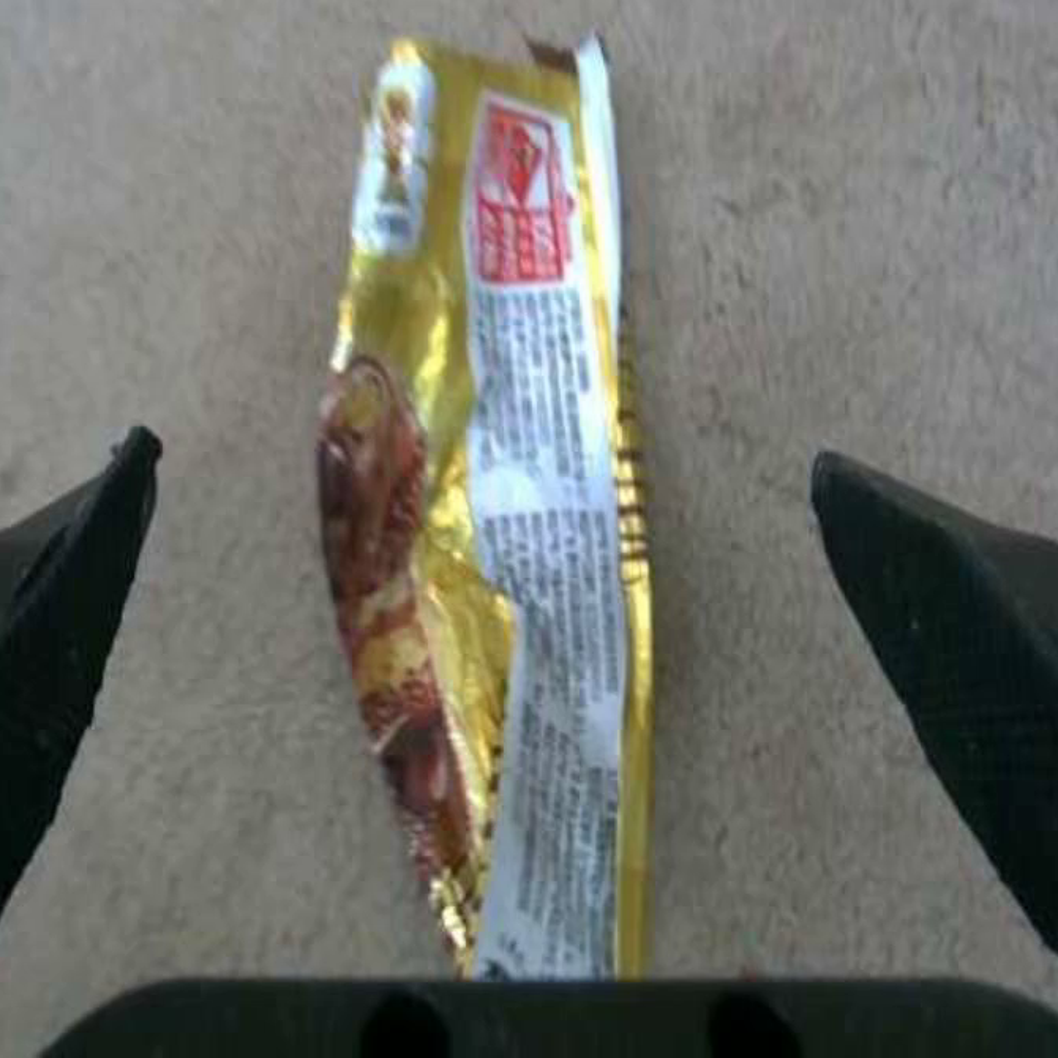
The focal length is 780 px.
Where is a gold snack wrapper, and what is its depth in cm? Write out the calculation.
Pixel: (507, 618)
Endpoints: (319, 523), (645, 499)
Size in the image = sqrt((645 - 319)^2 + (523 - 499)^2) = 327 px
Physical size: about 7.1 cm
Distance = focal length * physical size / size in the image = 780 * 7.1 / 327 = 16.9 cm
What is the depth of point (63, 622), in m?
0.095
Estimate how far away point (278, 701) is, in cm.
17.9
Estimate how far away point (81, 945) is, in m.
0.169
